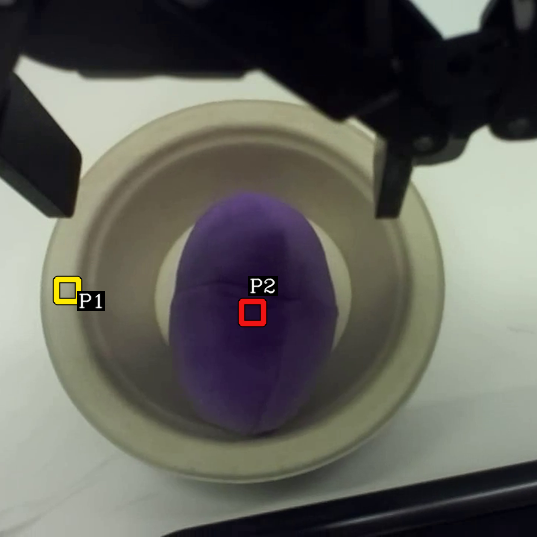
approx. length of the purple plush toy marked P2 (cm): 8
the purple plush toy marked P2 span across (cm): 6
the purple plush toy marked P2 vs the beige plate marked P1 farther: beige plate
